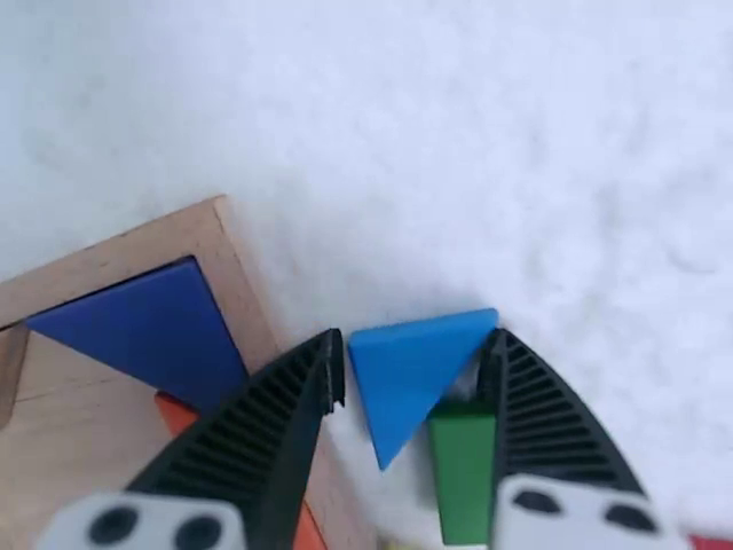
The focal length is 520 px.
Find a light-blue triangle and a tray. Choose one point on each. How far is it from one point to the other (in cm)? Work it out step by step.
Light-blue triangle: pixel (403, 370), depth ≈ 11.9 cm
Tray: pixel (238, 261), depth ≈ 11.7 cm
Difference in the image plane ≈ 4.5 cm
Depth difference = 11.9 - 11.7 = 0.2 cm
Distance = √(difference in the image plane² + depth difference²) = √(4.5² + 0.2²) = 4.5 cm
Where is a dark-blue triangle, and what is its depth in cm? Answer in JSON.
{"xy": [144, 327], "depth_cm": 12.0}
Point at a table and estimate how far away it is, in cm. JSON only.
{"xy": [517, 138], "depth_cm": 10.6}
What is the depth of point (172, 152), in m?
0.12
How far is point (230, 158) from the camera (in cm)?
11.5
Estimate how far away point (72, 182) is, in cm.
12.1
